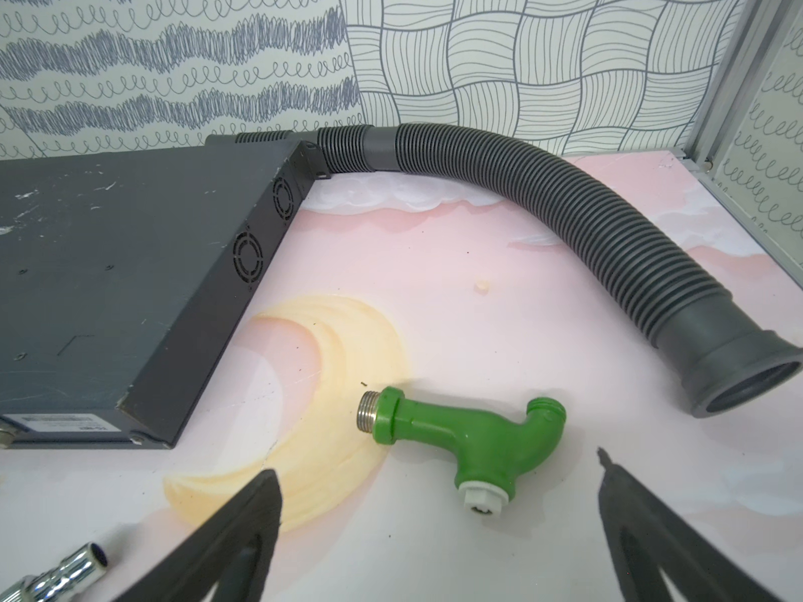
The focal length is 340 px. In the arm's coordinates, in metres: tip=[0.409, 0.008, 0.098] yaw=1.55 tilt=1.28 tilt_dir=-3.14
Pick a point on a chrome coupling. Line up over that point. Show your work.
Chrome coupling: pixel (63, 569)
Where the gripper would land: (450, 560)
Offset right in the image: about -0.166 m
Offset up in the image: about -0.005 m
Image right, in the arm's axes = (cos(yaw), sin(yaw)) = (cos(1.55), sin(1.55)) = (0.021, 1.000)
Image up, in the arm's axes = (-sin(yaw), cos(yaw)) = (-1.000, 0.021)
Move = offset right * image right + offset up * image up = -0.166 * (0.021, 1.000) + (-0.005) * (-1.000, 0.021) = (0.002, -0.166) m
Goal = tip + move = (0.409, 0.008) + (0.002, -0.166) = (0.411, -0.158) m
Length of the move = sqrt(0.002^2 + (-0.166)^2) = 0.166 m
Already lined up (within 0.02 m)? 0.166 >= 0.02, so no
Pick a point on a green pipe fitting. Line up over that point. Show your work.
Green pipe fitting: pixel (476, 433)
Where the gripper would land: (450, 560)
Offset right in the image: about 0.014 m
Offset up in the image: about 0.042 m
Image right, in the arm's axes = (cos(yaw), sin(yaw)) = (cos(1.55), sin(1.55)) = (0.021, 1.000)
Image up, in the arm's axes = (-sin(yaw), cos(yaw)) = (-1.000, 0.021)
Move = offset right * image right + offset up * image up = 0.014 * (0.021, 1.000) + 0.042 * (-1.000, 0.021) = (-0.042, 0.015) m
Goal = tip + move = (0.409, 0.008) + (-0.042, 0.015) = (0.367, 0.023) m
Length of the move = sqrt((-0.042)^2 + 0.015^2) = 0.045 m
Already lined up (within 0.02 m)? 0.045 >= 0.02, so no
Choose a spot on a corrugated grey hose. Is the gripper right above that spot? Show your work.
Corrugated grey hose: pixel (584, 209)
Where the gripper would land: (450, 560)
Offset right in the image: about 0.101 m
Offset up in the image: about 0.181 m
Image right, in the arm's axes = (cos(yaw), sin(yaw)) = (cos(1.55), sin(1.55)) = (0.021, 1.000)
Image up, in the arm's axes = (-sin(yaw), cos(yaw)) = (-1.000, 0.021)
Move = offset right * image right + offset up * image up = 0.101 * (0.021, 1.000) + 0.181 * (-1.000, 0.021) = (-0.179, 0.105) m
Goal = tip + move = (0.409, 0.008) + (-0.179, 0.105) = (0.230, 0.113) m
Length of the move = sqrt((-0.179)^2 + 0.105^2) = 0.208 m
Lined up (within 0.02 m)? 0.208 >= 0.02, so no
